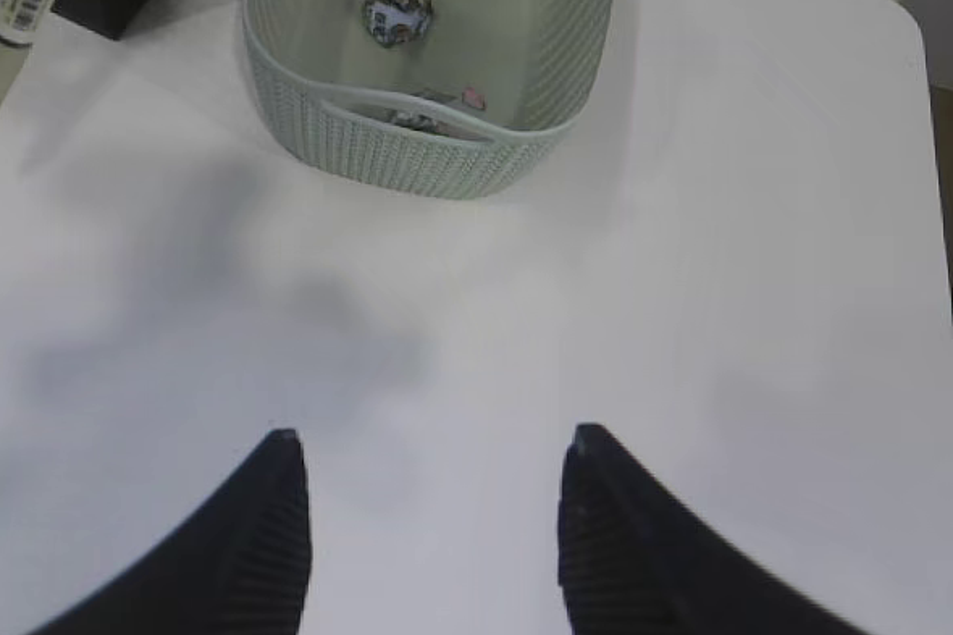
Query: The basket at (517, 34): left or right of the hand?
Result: right
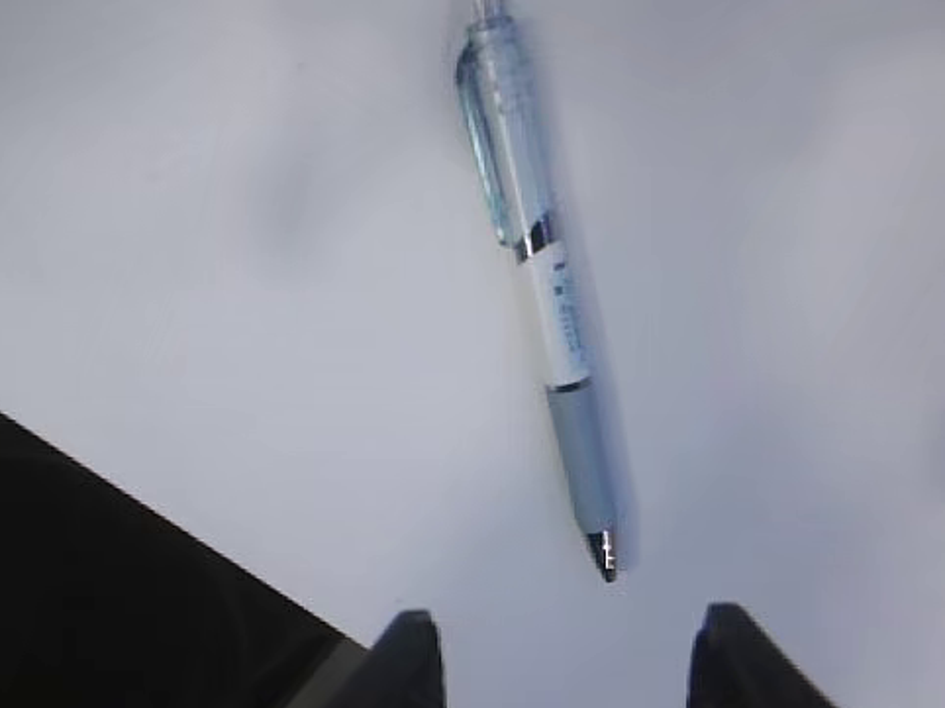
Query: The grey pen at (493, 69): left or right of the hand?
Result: left
